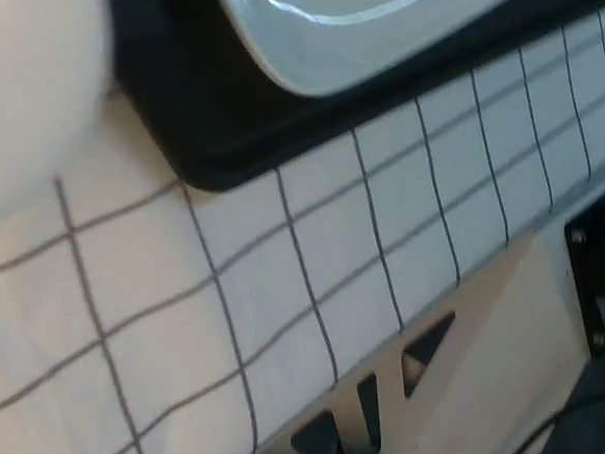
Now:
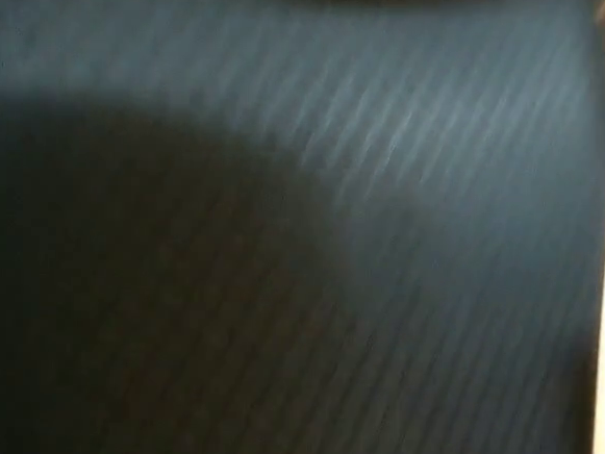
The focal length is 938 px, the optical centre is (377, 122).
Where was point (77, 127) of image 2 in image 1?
out of view
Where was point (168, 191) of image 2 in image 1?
out of view
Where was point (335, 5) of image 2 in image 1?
out of view
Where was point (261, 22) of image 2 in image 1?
out of view
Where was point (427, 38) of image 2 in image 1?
out of view
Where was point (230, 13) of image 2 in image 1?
out of view
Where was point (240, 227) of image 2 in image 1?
out of view
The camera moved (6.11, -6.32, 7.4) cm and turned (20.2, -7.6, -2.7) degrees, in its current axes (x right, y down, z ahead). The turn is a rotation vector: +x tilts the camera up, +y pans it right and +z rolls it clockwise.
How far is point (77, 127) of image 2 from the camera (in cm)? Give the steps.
In image 1: out of view, so can't triangulate
Depth ≈ 31.6 cm
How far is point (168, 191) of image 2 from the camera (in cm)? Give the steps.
In image 1: out of view, so can't triangulate
Depth ≈ 33.5 cm
